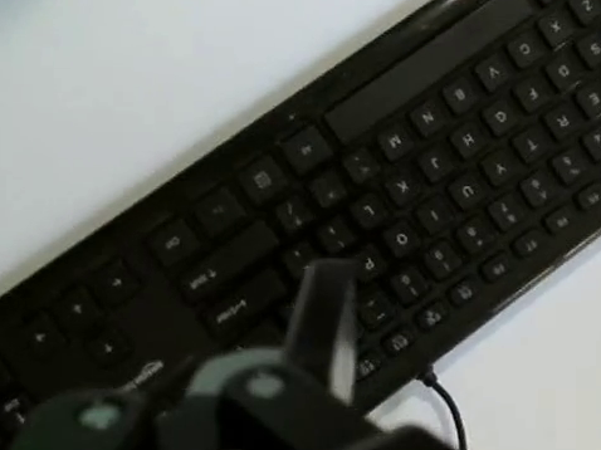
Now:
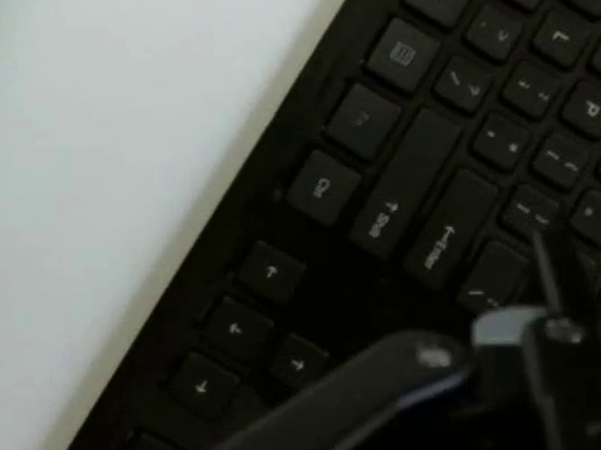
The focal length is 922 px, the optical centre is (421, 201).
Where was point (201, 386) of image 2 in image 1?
[40, 336]
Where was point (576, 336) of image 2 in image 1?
on the gripper
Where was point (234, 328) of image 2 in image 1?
[77, 308]
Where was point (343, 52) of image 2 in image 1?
[226, 162]
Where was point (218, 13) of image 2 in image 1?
[159, 102]
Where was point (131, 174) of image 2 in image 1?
[58, 181]
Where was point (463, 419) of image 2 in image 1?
on the gripper
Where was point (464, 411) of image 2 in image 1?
on the gripper
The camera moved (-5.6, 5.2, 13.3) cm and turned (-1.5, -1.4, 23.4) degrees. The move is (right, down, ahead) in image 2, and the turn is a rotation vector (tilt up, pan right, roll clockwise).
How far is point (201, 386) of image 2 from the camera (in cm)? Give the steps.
In image 1: (40, 336)
Lens distortion: small
Corrected for the turn = (40, 336) rotated by (1.5, 1.4, -23.4) degrees = (146, 445)
Shift in y = 445 − 386 = 59 px
Pixels from centre = 445 − 201 = 244 px
Depth = (focal length × move down − pixels from centre × move ahead) ÷ shift = (922 × 5.2 − 244 × 13.3) ÷ 59 = (4794.4 − 3245.2) ÷ 59 = 1549.2 ÷ 59 = 26.3 cm
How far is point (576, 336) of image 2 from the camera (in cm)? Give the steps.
In image 1: it moves with the camera, so can't triangulate
Depth by eye ≈ 12.6 cm
